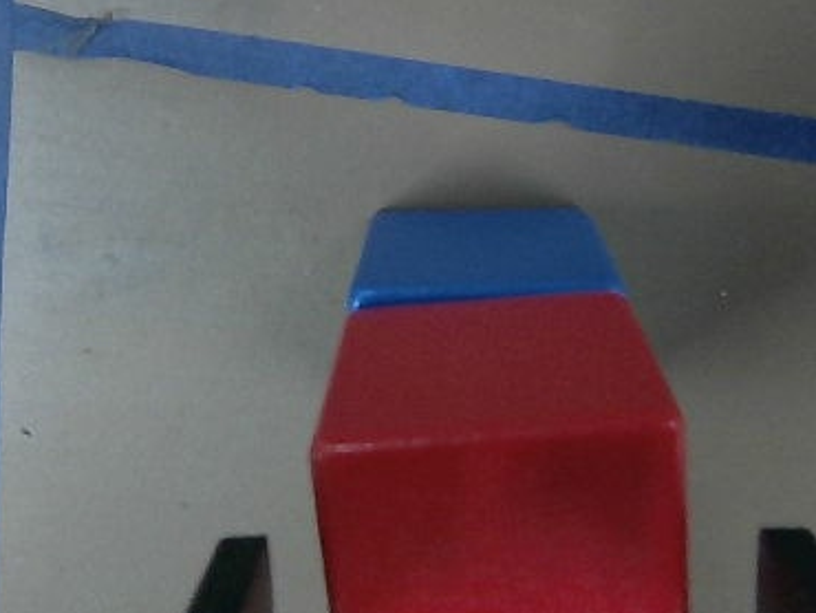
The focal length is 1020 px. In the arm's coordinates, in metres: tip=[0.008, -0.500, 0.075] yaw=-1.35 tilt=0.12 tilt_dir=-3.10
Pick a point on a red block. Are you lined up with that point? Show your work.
Red block: pixel (501, 442)
Where the gripper would land: (512, 581)
Error right in the image: about -0.002 m
Error up in the image: about 0.031 m
Image right, in the arm's axes = (cos(yaw), sin(yaw)) = (cos(-1.35), sin(-1.35)) = (0.219, -0.976)
Image up, in the arm's axes = (-sin(yaw), cos(yaw)) = (0.976, 0.219)
Move = error right * image right + error up * image up = -0.002 * (0.219, -0.976) + 0.031 * (0.976, 0.219) = (0.030, 0.009) m
Target = tip + move = (0.008, -0.500) + (0.030, 0.009) = (0.038, -0.491) m
Length of the move = sqrt(0.030^2 + 0.009^2) = 0.031 m
Lined up (within 0.02 m)? 0.031 >= 0.02, so no
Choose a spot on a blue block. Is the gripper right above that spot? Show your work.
Blue block: pixel (426, 254)
Where the gripper would land: (512, 581)
Error right in the image: about -0.015 m
Error up in the image: about 0.040 m
Image right, in the arm's axes = (cos(yaw), sin(yaw)) = (cos(-1.35), sin(-1.35)) = (0.219, -0.976)
Image up, in the arm's axes = (-sin(yaw), cos(yaw)) = (0.976, 0.219)
Move = error right * image right + error up * image up = -0.015 * (0.219, -0.976) + 0.040 * (0.976, 0.219) = (0.036, 0.023) m
Target = tip + move = (0.008, -0.500) + (0.036, 0.023) = (0.044, -0.477) m
Length of the move = sqrt(0.036^2 + 0.023^2) = 0.043 m
Lined up (within 0.02 m)? 0.043 >= 0.02, so no
